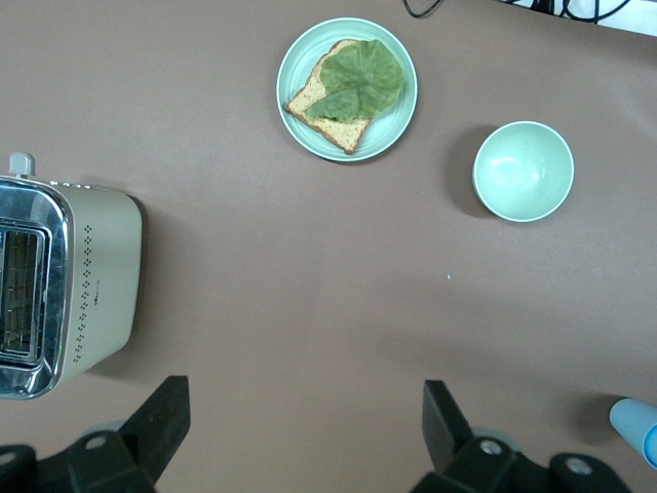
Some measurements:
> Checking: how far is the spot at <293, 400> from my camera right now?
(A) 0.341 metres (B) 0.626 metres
B
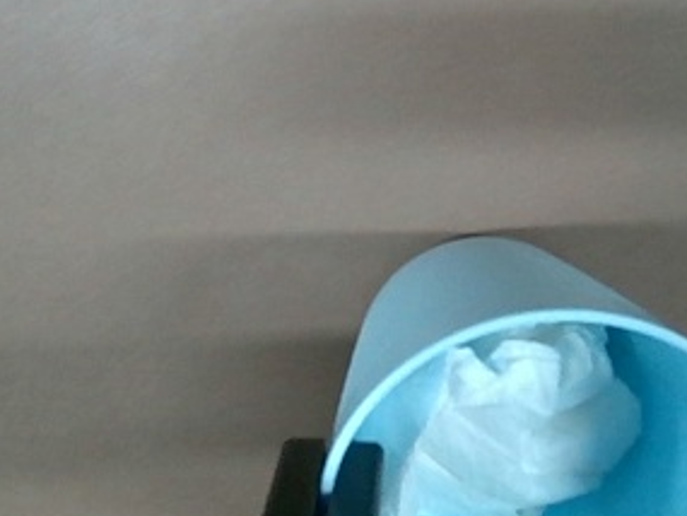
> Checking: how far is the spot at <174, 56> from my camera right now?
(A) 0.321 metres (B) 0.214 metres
B
